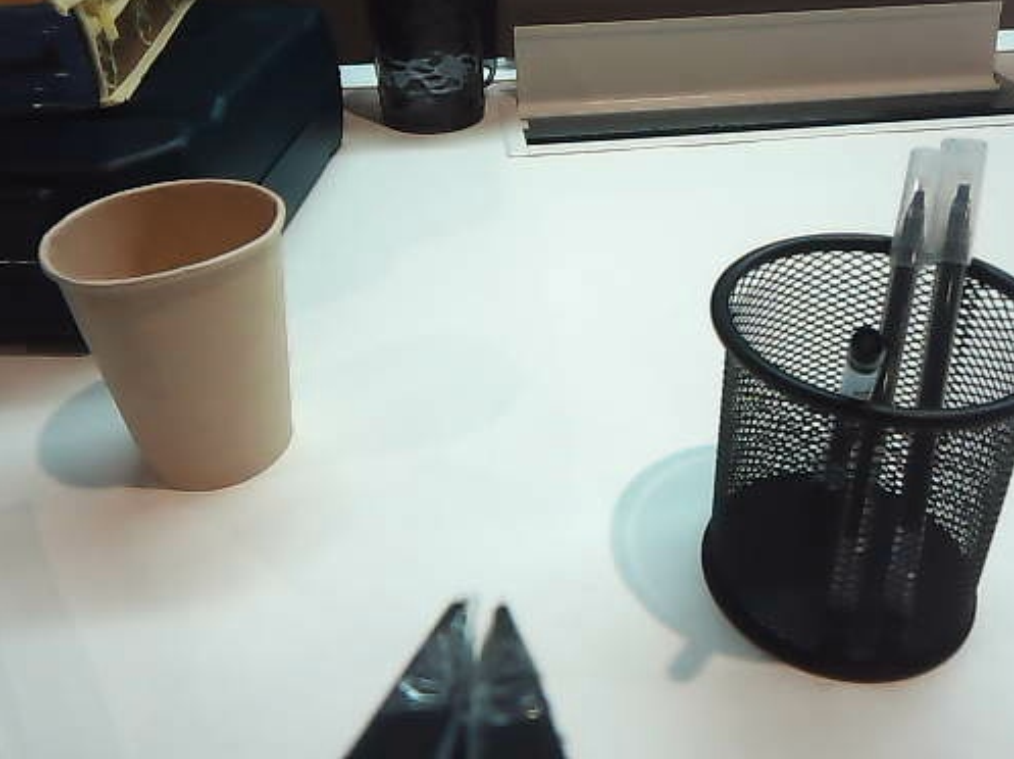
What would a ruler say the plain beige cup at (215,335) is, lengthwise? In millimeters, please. 109 mm
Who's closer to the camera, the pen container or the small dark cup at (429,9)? The pen container
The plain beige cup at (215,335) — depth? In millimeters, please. 301 mm
